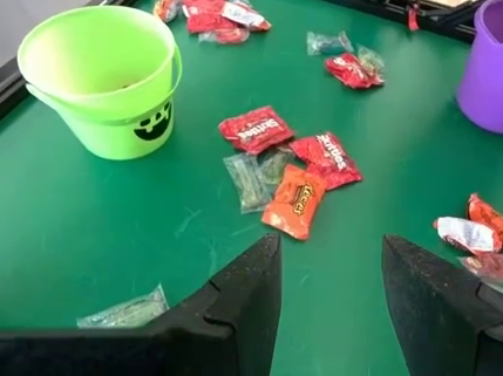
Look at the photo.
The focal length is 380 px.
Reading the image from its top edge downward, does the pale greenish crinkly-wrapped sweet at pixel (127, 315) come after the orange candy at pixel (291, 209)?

yes

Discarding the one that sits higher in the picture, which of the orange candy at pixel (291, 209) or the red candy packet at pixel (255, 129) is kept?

the orange candy

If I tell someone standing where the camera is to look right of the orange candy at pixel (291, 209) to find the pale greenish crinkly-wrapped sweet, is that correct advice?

no

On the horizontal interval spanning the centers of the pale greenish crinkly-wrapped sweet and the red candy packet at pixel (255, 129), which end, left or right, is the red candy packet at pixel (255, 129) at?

right

